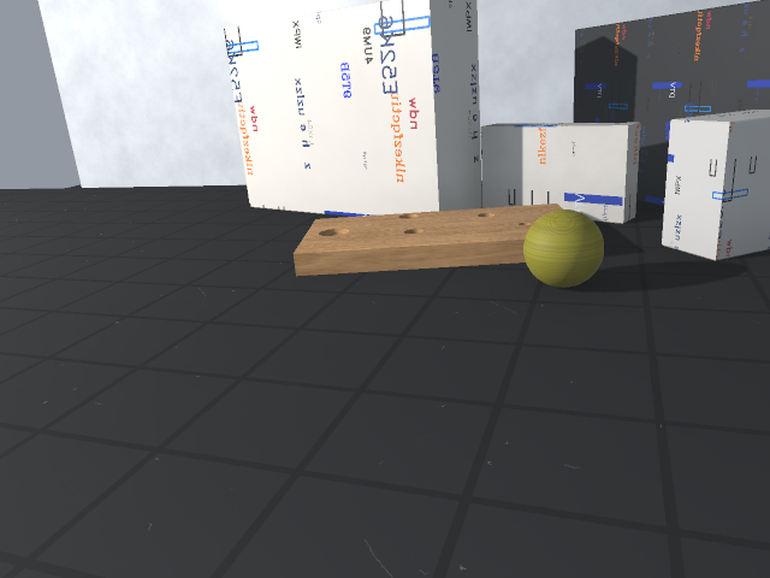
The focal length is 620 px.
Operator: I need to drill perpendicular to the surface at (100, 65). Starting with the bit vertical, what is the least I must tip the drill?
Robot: 90 deg
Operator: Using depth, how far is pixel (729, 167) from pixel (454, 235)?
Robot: 0.162m
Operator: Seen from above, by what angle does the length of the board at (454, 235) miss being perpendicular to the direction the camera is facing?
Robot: 2 deg
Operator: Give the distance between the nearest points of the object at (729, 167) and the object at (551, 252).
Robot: 0.077m
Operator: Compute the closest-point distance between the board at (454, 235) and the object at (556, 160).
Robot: 0.016m
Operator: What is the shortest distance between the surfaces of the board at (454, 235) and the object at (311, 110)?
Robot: 0.016m
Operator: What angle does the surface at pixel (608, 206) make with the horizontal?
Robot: 90 deg
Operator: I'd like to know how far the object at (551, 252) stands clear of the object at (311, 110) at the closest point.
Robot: 0.151m
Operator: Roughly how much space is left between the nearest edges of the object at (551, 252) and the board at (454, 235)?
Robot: 0.026m
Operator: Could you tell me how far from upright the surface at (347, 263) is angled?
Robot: 0 deg
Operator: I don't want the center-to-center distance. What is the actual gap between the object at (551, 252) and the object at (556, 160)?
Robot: 0.127m
